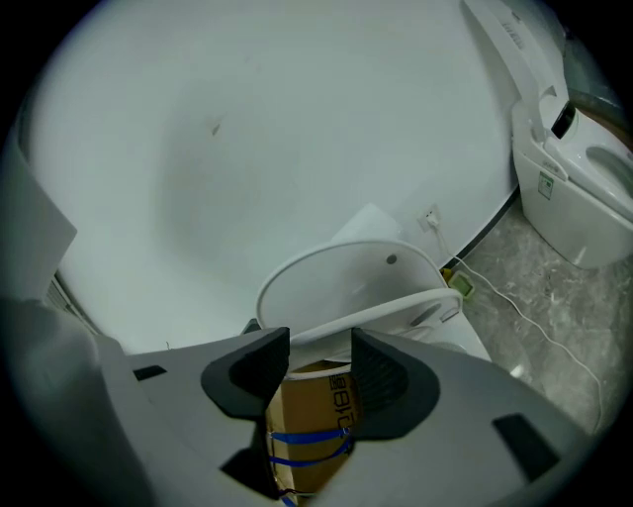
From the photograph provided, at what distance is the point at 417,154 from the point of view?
12.24 inches

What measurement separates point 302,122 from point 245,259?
397mm

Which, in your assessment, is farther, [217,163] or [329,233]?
[329,233]

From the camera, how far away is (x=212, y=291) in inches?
19.99

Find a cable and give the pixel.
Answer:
(534,322)

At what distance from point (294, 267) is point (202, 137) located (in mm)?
350

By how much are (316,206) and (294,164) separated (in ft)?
0.375

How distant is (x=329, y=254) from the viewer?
189 mm

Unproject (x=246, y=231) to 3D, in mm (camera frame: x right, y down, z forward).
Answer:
(-195, -63, 383)

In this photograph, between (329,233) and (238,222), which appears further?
(329,233)

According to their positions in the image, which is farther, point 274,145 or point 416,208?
point 416,208

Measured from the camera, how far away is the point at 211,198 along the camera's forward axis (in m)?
0.313

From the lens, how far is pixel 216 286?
1.621 feet

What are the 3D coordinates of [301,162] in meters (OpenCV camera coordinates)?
(-0.038, -0.203, 0.302)

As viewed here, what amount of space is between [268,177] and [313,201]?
120 mm

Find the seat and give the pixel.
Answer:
(396, 311)

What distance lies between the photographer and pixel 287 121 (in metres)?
0.244

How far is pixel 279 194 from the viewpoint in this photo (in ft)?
1.109

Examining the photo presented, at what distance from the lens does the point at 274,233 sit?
400 millimetres
